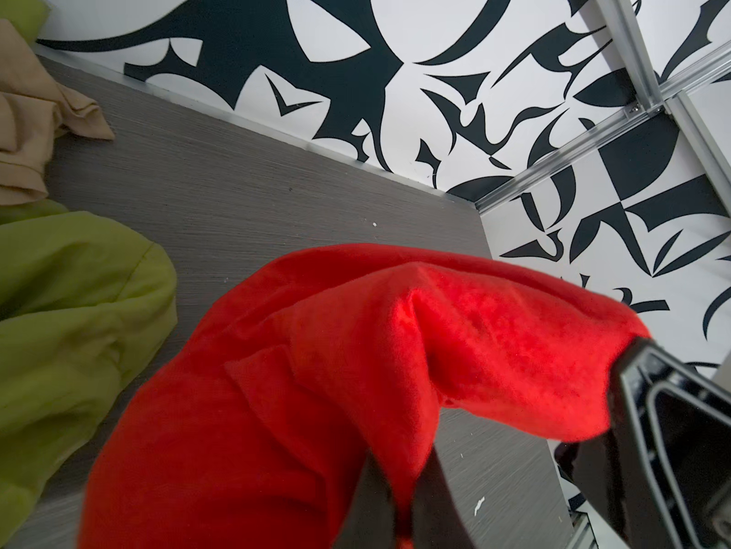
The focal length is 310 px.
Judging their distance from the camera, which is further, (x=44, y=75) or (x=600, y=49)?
(x=600, y=49)

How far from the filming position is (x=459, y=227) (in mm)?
753

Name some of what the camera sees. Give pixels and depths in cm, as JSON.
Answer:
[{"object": "green cloth", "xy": [44, 309], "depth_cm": 24.7}]

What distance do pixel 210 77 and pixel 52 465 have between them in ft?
1.357

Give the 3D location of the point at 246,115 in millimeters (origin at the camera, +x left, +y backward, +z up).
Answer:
(179, -485, 229)

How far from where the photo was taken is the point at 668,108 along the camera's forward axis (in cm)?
53.7

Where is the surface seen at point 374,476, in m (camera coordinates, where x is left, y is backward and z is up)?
(-0.003, -0.072, -0.043)

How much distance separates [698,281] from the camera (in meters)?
0.526

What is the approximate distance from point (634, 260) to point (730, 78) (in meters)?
0.339

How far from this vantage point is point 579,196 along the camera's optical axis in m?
0.676

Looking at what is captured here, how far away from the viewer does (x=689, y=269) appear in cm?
53.4

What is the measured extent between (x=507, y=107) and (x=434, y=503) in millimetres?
672

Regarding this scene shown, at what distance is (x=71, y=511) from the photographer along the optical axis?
10.22 inches

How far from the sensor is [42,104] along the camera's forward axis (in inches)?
11.05

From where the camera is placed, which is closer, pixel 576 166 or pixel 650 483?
pixel 650 483

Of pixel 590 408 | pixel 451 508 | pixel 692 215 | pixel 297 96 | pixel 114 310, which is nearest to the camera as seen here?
pixel 451 508

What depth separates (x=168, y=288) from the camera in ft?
0.974

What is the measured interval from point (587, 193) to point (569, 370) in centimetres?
76.6
